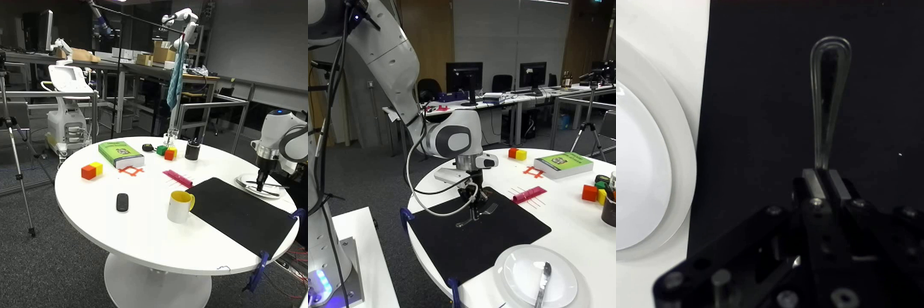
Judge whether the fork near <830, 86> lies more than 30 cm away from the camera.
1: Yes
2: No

2

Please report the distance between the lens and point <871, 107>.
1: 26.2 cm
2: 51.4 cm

1

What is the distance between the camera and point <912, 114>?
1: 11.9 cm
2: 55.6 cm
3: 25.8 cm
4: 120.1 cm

3

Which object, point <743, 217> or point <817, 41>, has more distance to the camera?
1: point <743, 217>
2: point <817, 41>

1

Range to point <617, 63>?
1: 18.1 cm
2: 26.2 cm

2

